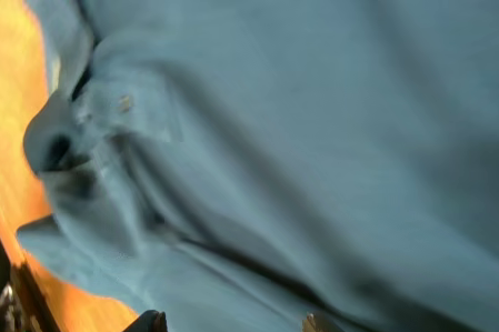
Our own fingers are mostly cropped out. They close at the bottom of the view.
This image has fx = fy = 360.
Depth-wise, along the approach, the cloth located at [303, 156] lies in front of the fingers by 3.2in.
To line up with the cloth located at [303, 156], the gripper must shift right.
